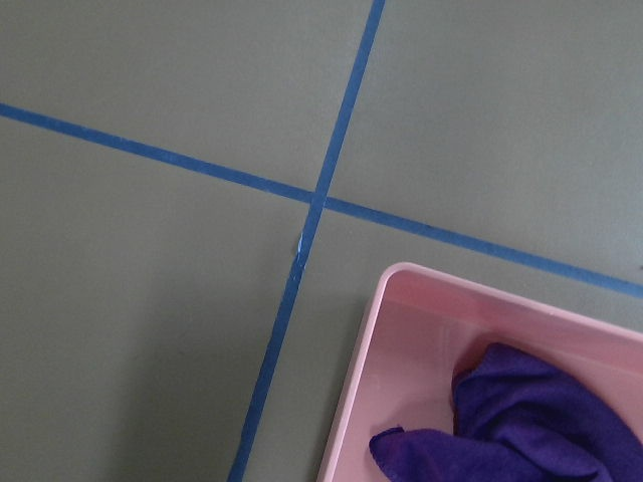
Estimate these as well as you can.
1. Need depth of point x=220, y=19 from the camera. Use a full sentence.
Looking through the camera, point x=220, y=19 is about 390 mm away.
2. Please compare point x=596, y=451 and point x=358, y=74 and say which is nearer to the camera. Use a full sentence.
In this photo, of point x=596, y=451 and point x=358, y=74, the one closer to the camera is point x=596, y=451.
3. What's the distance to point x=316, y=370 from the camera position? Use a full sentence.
The depth at point x=316, y=370 is 341 mm.
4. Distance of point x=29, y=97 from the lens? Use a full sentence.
The picture puts point x=29, y=97 at a depth of 370 mm.
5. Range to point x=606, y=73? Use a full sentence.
Judging by eye, point x=606, y=73 is 396 mm from the camera.
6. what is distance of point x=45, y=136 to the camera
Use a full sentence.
The picture puts point x=45, y=136 at a depth of 365 mm.
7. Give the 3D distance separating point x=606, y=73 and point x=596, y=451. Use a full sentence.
The straight-line distance between point x=606, y=73 and point x=596, y=451 is 303 mm.
